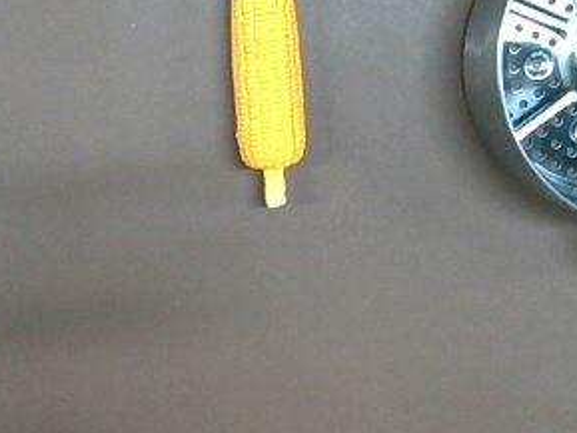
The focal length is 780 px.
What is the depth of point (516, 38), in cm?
57.1
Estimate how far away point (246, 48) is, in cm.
53.9
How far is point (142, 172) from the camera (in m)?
0.598
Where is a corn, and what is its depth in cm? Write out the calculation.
Pixel: (266, 26)
Endpoints: (231, 57), (301, 53)
Size in pixels = √((301 - 231)² + (57 - 53)²) = 70 px
Physical size ≈ 4.9 cm
Distance from the camera = focal length × physical size / size in pixels = 780 × 4.9 / 70 = 54.6 cm
